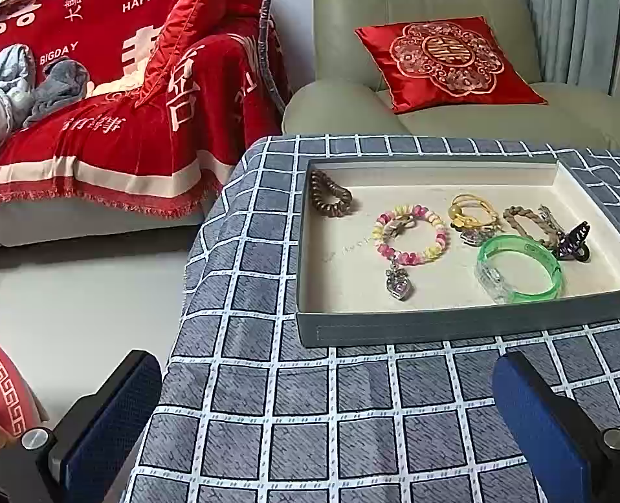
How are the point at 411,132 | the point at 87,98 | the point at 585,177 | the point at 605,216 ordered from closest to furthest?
the point at 605,216 → the point at 585,177 → the point at 411,132 → the point at 87,98

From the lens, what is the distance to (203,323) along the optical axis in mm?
281

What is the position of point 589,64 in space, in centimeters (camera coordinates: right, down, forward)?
(90.3, -60.3, 95.9)

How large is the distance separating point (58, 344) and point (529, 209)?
1167 millimetres

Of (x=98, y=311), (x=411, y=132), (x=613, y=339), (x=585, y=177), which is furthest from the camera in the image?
(x=98, y=311)

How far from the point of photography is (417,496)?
179mm

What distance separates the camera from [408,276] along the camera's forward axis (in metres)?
0.30

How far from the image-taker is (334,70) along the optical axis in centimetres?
111.8

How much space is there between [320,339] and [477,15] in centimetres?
125.5

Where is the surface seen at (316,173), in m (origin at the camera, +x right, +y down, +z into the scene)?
(0.007, -0.077, 0.390)

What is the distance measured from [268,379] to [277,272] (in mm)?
102

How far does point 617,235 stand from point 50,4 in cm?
184.1

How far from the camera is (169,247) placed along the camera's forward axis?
1.24m

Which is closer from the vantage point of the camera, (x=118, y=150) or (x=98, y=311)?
(x=118, y=150)

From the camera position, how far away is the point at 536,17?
3.654 feet

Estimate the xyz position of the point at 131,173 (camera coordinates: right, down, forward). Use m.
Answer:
(-0.451, -0.192, 0.920)

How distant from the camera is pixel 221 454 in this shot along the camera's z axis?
0.21m

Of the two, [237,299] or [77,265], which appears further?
[77,265]

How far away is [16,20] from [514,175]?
1844 mm

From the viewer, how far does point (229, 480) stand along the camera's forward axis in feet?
0.64

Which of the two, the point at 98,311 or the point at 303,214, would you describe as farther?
the point at 98,311

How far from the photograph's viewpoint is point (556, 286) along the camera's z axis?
0.27 m

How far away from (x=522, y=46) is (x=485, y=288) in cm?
122.6
